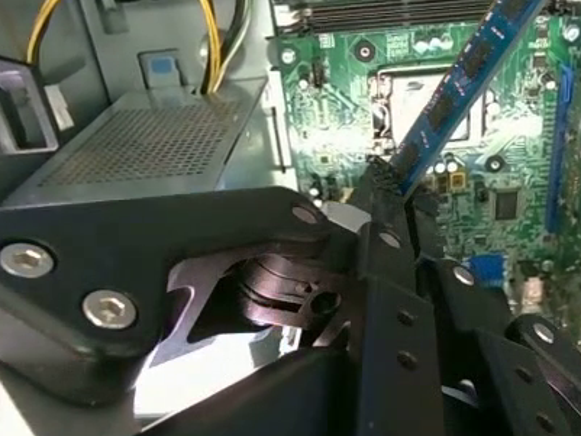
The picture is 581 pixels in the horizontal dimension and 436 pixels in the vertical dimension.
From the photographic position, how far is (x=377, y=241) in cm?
12.1

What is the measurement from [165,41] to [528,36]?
204mm

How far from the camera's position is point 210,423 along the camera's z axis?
67mm

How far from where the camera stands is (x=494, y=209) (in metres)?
0.36

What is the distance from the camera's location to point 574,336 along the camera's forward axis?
12.69 inches

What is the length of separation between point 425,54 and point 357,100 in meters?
0.05

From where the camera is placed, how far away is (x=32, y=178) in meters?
0.25

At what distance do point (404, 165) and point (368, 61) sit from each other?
18.1cm

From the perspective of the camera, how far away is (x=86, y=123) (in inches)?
12.78

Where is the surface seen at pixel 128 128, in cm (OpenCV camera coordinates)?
(-8.0, -4.5, 29.8)

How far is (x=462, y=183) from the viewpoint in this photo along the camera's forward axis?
347 mm

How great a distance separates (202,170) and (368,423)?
0.18m

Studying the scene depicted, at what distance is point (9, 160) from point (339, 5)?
0.583ft

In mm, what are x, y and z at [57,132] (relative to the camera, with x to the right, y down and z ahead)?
(-83, -30, 216)

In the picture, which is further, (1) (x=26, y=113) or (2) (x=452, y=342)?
(1) (x=26, y=113)

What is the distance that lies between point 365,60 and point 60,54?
160 mm

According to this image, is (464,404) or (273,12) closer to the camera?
(464,404)

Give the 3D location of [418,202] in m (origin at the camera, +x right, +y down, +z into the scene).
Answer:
(0.034, -0.004, 0.151)

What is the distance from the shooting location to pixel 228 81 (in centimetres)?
34.8

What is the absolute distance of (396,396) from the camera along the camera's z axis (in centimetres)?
7.3

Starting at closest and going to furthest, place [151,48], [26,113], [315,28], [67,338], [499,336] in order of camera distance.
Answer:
[67,338], [499,336], [26,113], [315,28], [151,48]

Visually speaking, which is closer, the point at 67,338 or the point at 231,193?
the point at 67,338

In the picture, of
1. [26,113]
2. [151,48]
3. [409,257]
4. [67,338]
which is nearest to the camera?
[67,338]
